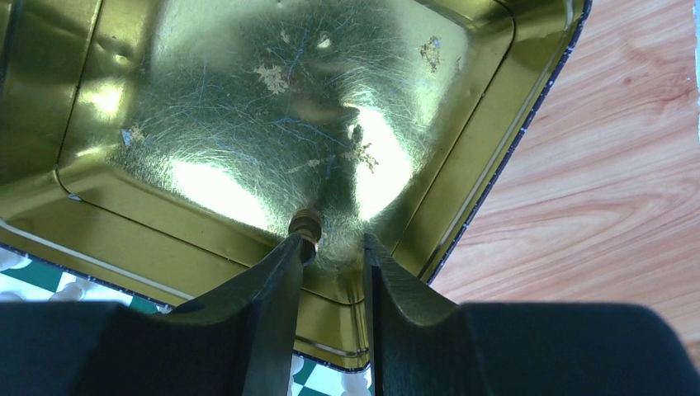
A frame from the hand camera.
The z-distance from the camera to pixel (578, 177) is 18.9 cm.
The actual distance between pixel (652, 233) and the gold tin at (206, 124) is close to 25.0 cm.
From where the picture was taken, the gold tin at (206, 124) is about 16.9 cm away.
